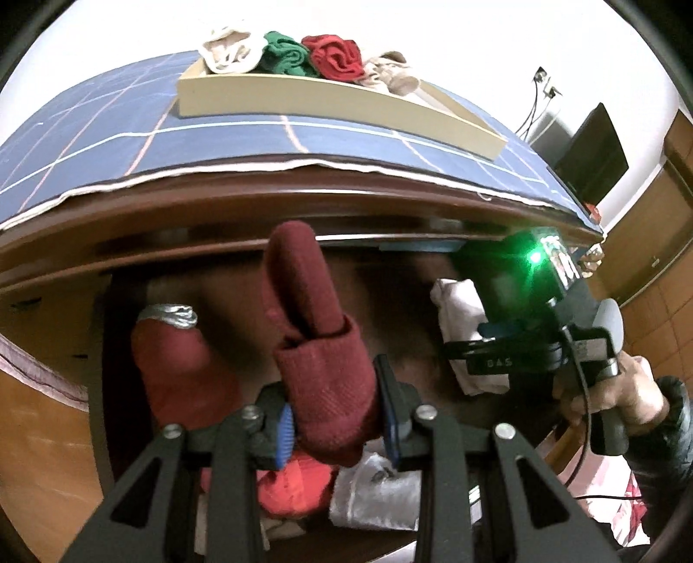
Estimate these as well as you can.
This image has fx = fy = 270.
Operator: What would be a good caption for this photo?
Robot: A gripper holds a dark red folded cloth in front of an open drawer of clothing.
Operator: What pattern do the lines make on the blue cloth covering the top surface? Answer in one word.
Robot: Checked
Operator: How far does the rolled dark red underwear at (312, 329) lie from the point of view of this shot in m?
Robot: 0.082 m
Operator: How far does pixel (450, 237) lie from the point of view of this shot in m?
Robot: 0.184 m
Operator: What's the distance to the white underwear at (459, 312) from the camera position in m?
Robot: 0.247 m
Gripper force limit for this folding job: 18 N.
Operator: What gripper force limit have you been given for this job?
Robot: The gripper force limit is 18 N.
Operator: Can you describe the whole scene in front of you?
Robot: You are holding a dark red folded cloth item between black gripper jaws, in front of an open dark brown drawer or compartment with red, white and silvery cloth items in it. Above it is a surface covered with a blue cloth, where a shallow cream box holds rolled white, green, red and beige items. At the right, a person's hand grips a black handheld device with a glowing green light.
